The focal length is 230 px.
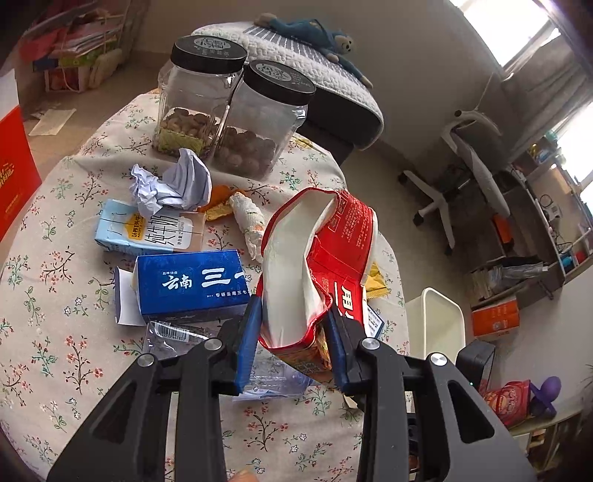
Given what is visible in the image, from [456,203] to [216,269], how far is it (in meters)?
1.71

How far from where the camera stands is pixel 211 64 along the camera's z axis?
0.17m

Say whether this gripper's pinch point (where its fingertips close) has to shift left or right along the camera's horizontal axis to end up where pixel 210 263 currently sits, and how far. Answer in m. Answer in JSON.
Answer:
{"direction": "left", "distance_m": 0.076}

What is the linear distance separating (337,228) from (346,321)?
0.211 feet

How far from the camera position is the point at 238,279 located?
21.1 centimetres

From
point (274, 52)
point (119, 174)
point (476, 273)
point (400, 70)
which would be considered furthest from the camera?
point (476, 273)

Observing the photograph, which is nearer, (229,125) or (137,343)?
(137,343)

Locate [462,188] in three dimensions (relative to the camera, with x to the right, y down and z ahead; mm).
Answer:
(1004, -337, 1039)

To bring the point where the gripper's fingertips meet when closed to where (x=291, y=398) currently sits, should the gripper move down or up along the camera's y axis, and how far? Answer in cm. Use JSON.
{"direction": "down", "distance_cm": 13.3}

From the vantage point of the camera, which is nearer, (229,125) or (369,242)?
(369,242)

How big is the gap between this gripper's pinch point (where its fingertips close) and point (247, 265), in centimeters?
14.5

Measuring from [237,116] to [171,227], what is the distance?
0.498ft

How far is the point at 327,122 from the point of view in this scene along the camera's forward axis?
53.9cm

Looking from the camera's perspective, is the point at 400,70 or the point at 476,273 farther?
the point at 476,273

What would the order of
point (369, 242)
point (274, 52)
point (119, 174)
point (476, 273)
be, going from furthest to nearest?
point (476, 273)
point (274, 52)
point (119, 174)
point (369, 242)

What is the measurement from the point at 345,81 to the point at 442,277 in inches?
40.70

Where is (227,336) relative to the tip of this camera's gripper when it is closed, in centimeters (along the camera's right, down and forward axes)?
(-2.5, 0.1, -4.7)

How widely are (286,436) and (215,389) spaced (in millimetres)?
205

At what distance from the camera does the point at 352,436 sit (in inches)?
8.36

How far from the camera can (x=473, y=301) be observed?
106.7 centimetres

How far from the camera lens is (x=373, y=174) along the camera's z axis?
1.10 metres

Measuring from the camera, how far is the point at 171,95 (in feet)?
0.64

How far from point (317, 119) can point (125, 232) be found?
1.727ft

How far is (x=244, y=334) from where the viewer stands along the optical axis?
0.273 ft

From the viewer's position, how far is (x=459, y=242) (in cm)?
136.4

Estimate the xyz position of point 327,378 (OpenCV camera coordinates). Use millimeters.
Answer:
(21, 79, 119)

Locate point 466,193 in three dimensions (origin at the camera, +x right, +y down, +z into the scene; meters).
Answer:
(1.239, -0.370, 1.243)
